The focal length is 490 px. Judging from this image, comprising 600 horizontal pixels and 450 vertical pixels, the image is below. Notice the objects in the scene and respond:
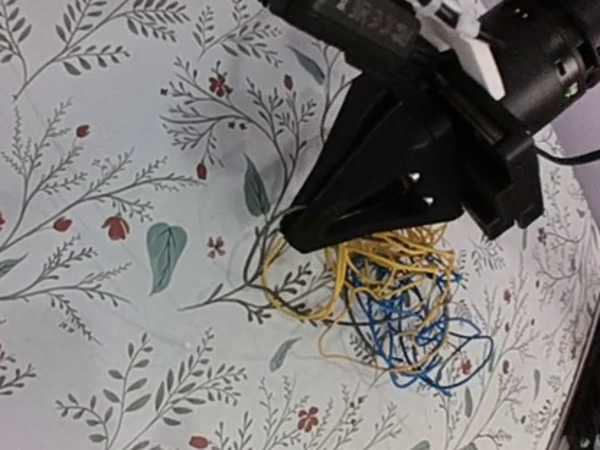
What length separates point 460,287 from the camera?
34.2 centimetres

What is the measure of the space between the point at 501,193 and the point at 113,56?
18.8 cm

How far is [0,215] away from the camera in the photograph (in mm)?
176

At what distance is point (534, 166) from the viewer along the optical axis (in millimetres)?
168

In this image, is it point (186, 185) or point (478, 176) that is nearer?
point (478, 176)

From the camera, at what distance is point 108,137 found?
211 mm

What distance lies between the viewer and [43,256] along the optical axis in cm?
18.4

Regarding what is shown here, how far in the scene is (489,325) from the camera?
0.356 metres

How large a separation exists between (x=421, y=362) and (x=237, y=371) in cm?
13.4

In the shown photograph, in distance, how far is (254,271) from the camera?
243 mm

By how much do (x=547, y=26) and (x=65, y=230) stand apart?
220mm

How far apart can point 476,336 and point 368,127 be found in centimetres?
21.7

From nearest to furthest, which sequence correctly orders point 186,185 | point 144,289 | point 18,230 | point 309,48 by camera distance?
point 18,230, point 144,289, point 186,185, point 309,48

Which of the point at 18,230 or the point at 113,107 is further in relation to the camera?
the point at 113,107

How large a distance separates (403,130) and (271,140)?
0.323 ft

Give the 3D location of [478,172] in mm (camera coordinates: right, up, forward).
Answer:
(74, 21, 194)

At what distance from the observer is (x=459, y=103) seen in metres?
0.181

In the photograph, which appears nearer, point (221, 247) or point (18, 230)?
point (18, 230)

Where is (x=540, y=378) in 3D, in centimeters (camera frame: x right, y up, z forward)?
(21.8, -13.6, 39.4)

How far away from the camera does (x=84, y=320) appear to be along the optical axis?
0.189 metres

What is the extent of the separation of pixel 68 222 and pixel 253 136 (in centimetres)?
10.9

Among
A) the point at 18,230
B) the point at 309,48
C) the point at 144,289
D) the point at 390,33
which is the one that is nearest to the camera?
the point at 390,33

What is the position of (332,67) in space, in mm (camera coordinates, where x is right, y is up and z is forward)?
(22, 102, 308)
